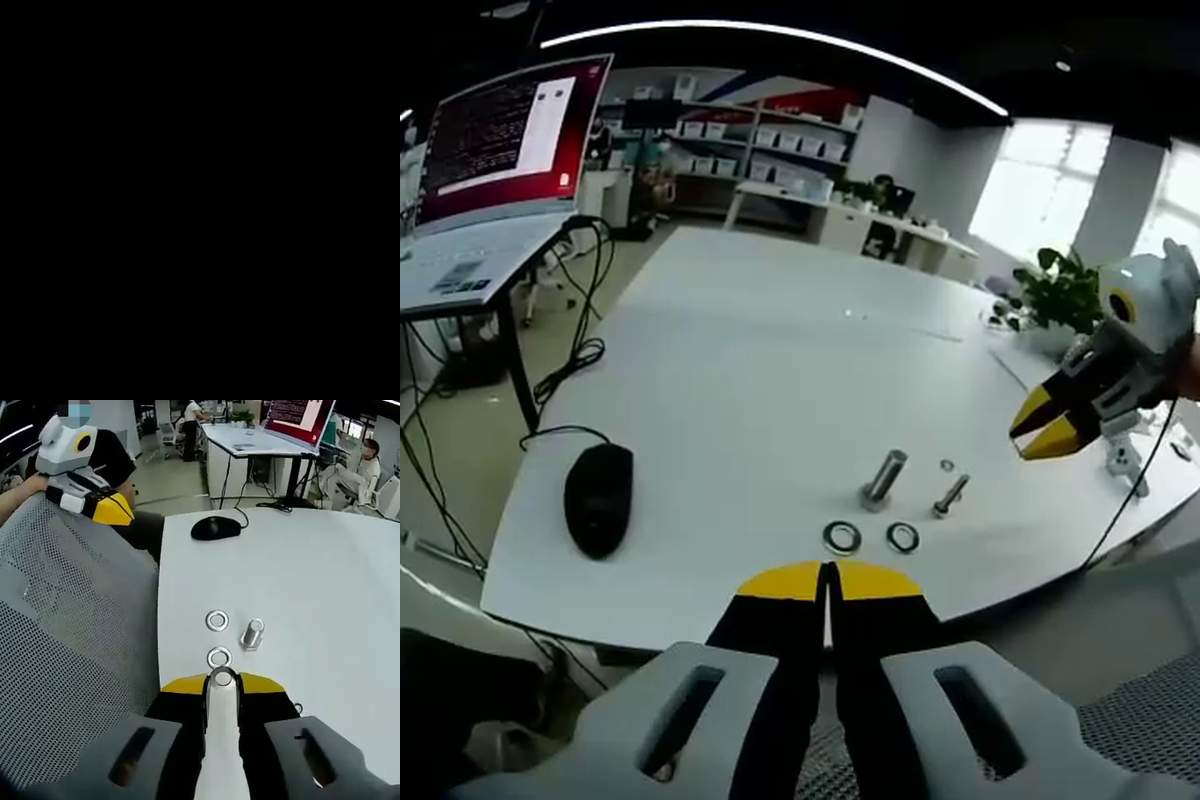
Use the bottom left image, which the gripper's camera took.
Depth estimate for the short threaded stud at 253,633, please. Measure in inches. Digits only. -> 8.5
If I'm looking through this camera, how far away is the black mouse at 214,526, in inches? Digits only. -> 15.1
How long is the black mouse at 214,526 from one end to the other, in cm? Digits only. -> 10.6
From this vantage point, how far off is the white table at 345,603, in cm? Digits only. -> 30.2
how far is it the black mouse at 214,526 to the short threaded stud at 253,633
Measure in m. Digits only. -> 0.258
